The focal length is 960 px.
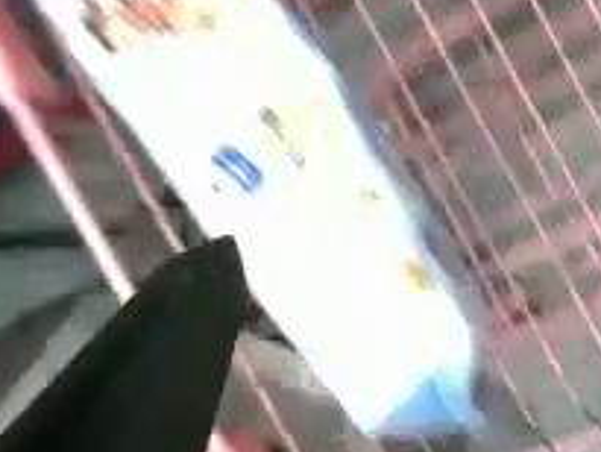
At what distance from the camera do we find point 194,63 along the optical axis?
0.401 m

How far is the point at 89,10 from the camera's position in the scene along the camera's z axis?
408 mm

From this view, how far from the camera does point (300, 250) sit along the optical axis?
39.2cm

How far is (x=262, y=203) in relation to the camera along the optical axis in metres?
0.395

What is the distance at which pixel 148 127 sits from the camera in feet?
1.333

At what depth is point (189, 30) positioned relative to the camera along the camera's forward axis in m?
0.402

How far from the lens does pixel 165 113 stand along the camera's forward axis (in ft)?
1.326

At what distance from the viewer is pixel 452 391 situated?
1.245 feet

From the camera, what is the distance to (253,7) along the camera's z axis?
40.0cm
